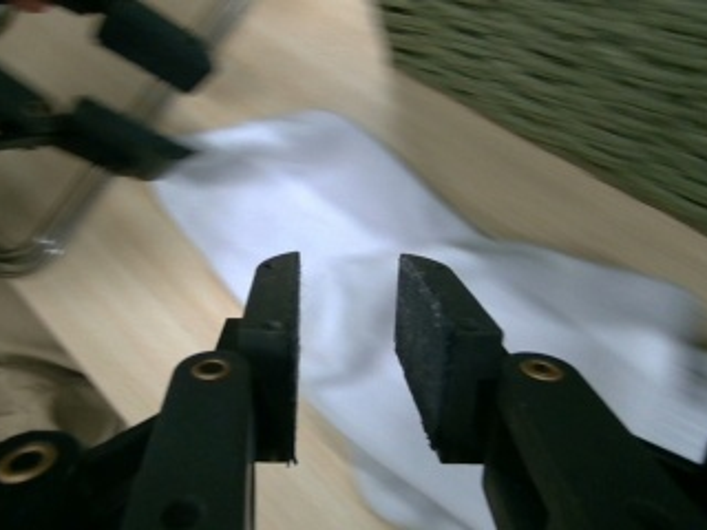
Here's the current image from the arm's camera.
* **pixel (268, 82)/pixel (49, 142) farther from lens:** Pixel (268, 82)
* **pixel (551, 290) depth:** 6.4 in
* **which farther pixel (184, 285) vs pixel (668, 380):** Pixel (184, 285)
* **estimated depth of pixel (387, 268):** 6.9 in
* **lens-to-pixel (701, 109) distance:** 4.6 in
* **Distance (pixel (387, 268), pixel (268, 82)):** 3.9 in
